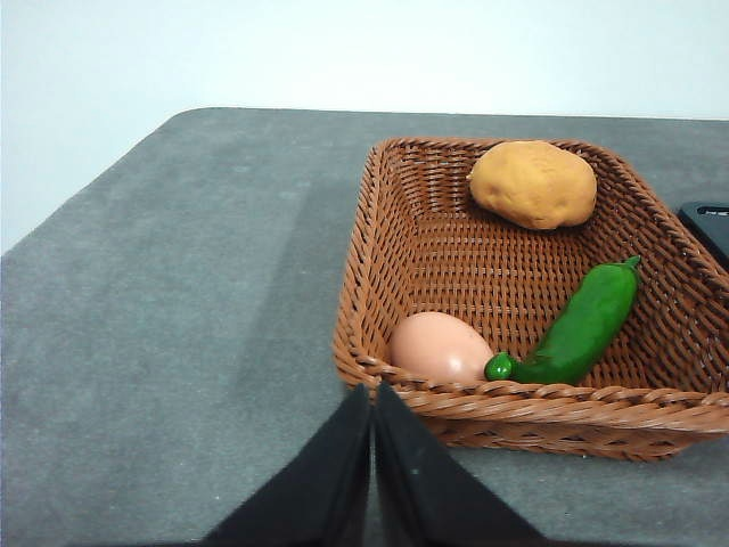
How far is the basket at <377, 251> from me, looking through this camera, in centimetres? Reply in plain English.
The basket at <377, 251> has a depth from the camera of 30.3 centimetres.

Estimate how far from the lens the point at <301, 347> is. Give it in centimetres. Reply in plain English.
The range from the camera to the point at <301, 347> is 31.6 centimetres.

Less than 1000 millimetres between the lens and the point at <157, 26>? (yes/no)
Yes

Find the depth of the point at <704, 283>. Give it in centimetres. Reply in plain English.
The camera sees the point at <704, 283> at a depth of 27.3 centimetres.

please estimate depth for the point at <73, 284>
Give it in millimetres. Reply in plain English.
The point at <73, 284> sits 368 millimetres from the camera.

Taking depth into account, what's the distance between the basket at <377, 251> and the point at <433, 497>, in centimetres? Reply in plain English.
Measured point to point, the basket at <377, 251> and the point at <433, 497> are 23.3 centimetres apart.

